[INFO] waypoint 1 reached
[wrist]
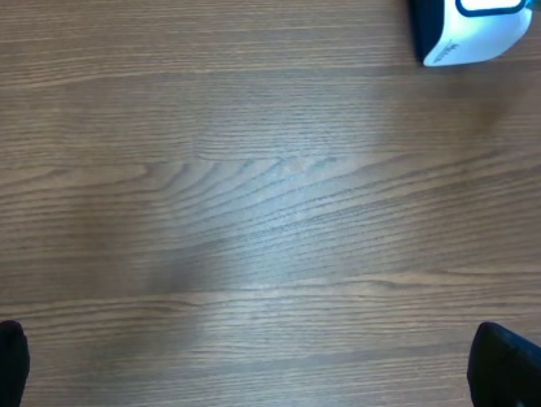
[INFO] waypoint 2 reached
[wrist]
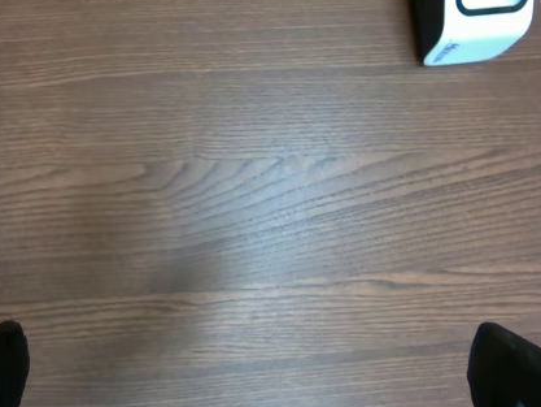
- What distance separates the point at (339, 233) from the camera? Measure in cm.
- Maybe 42.2 cm.
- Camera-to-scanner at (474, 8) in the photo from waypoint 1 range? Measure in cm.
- I'd say 38.8 cm.
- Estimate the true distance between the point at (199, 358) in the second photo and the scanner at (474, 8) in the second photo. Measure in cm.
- Best guess: 40.7 cm.
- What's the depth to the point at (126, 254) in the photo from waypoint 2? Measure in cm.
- I'd estimate 38.7 cm.
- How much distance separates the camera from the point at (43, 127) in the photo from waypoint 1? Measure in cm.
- Maybe 38.3 cm.
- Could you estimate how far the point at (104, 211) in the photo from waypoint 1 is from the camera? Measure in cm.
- Somewhere near 38.7 cm.
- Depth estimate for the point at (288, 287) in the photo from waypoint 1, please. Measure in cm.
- Estimated at 41.0 cm.
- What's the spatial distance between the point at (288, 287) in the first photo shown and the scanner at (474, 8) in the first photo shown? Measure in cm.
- Roughly 30.7 cm.
